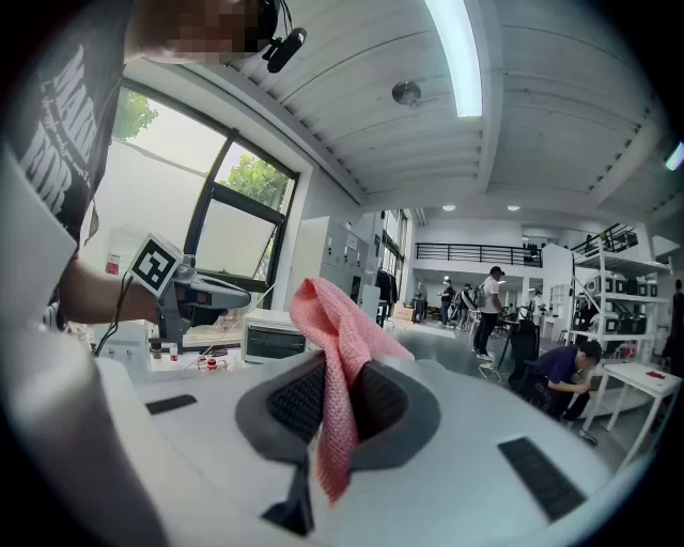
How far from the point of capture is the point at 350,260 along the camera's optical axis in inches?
70.14

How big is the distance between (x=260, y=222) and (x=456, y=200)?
8.262 feet

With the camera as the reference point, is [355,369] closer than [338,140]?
Yes

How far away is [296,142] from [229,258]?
4.808 feet

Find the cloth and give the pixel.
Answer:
(339, 332)

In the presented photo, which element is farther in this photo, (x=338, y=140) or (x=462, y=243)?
(x=462, y=243)

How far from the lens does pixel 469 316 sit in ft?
13.883

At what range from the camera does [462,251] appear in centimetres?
526.5

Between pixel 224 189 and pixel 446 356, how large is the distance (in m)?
3.732

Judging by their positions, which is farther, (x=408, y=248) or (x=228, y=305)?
(x=408, y=248)

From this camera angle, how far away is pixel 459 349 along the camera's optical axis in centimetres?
249.4

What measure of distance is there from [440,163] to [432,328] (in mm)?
4291

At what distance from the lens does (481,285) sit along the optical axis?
232.8 cm

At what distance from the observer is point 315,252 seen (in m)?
1.456

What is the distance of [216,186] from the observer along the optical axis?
1145mm

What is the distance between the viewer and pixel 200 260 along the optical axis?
1262 mm

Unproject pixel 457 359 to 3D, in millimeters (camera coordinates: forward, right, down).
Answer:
(2066, 1896, 1428)

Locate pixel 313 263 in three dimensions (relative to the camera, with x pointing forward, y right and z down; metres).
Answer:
(1.447, -0.244, -0.072)
